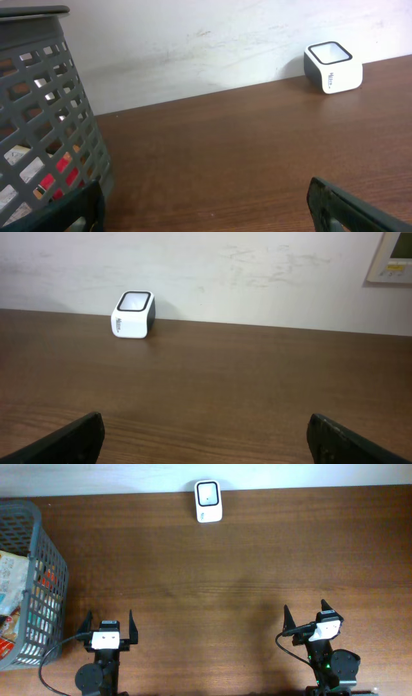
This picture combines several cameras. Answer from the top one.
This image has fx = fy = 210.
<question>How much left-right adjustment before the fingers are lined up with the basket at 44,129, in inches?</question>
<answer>7.2 in left.</answer>
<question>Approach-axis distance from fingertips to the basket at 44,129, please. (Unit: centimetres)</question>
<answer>Approximately 13.3 cm.</answer>
